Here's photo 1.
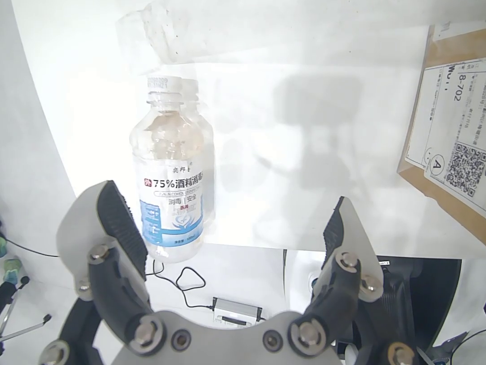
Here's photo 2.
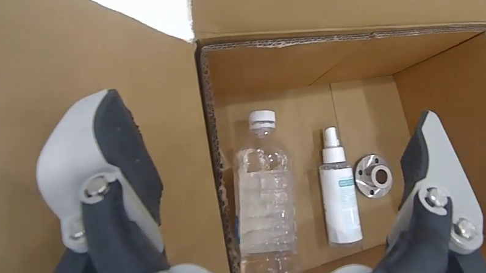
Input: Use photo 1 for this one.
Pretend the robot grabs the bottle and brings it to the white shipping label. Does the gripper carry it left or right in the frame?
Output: Right
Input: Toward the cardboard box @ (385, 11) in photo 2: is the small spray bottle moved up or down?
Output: Up
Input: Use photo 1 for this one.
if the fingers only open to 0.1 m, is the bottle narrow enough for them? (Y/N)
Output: Y
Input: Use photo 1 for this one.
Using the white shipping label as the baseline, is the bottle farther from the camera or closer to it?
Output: Farther
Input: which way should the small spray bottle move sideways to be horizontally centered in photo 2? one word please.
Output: Left
